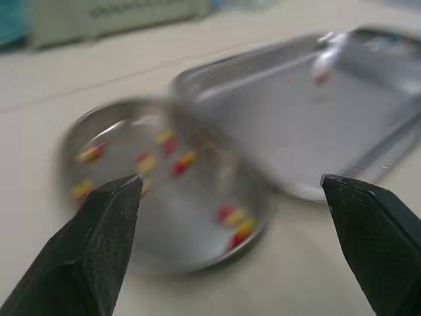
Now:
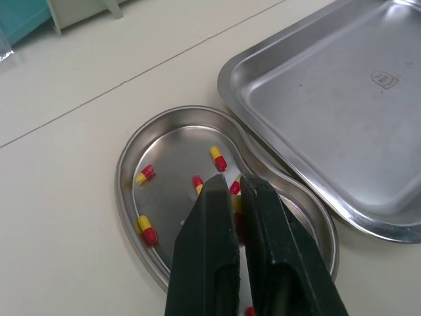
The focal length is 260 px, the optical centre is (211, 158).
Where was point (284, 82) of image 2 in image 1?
[233, 94]
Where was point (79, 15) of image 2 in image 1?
[58, 36]
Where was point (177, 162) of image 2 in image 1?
[129, 143]
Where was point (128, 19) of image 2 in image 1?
[103, 46]
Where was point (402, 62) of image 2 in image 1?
[329, 89]
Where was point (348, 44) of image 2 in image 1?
[287, 74]
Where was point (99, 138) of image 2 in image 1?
[55, 123]
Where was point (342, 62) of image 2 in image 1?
[282, 85]
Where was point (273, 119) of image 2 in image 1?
[221, 117]
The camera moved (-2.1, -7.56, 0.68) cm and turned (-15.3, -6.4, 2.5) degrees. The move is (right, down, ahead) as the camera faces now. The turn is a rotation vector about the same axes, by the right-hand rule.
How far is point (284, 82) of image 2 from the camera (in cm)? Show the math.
In image 1: (233, 94)
Lens distortion: small
Without the rotation = (233, 94) rotated by (15.3, 6.4, -2.5) degrees = (262, 9)
Disparity in y = 9 - 82 = -73 px
Pixels from centre = 9 - 158 = -149 px
Depth = (focal length × move down - pixels from centre × move ahead) / disparity = (260 × (-7.56) - (-149) × 0.68) / (-73) = (-1965.6 - (-101.32)) / (-73) = -1864.28 / (-73) = 25.5 cm
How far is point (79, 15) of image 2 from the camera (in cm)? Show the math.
In image 1: (58, 36)
Lens distortion: small
Without the rotation = (58, 36) rotated by (15.3, 6.4, -2.5) degrees = (65, -44)
Disparity in y = -44 - 15 = -59 px
Pixels from centre = -44 - 158 = -202 px
Depth = (focal length × move down - pixels from centre × move ahead) / disparity = (260 × (-7.56) - (-202) × 0.68) / (-59) = (-1965.6 - (-137.36)) / (-59) = -1828.24 / (-59) = 31.0 cm
